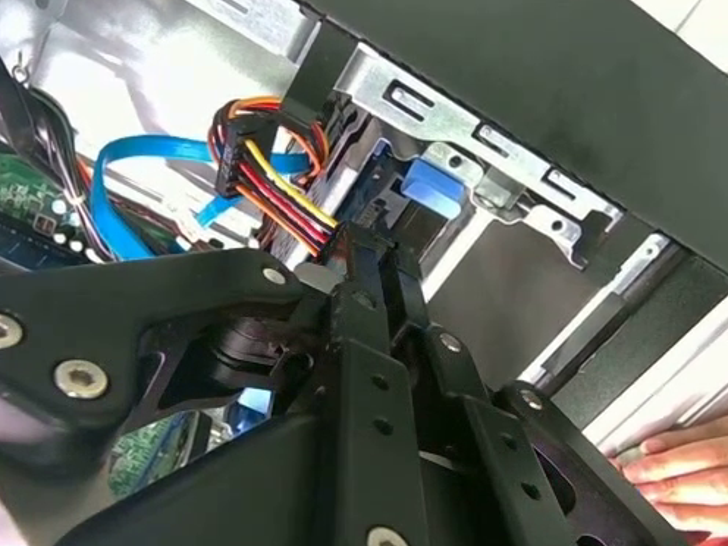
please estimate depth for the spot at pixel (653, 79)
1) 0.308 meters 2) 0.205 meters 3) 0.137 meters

3)

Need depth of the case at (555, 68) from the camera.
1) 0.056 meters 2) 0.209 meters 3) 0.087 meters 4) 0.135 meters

4)

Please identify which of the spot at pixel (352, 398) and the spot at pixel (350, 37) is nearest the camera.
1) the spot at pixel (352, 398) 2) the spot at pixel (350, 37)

1)

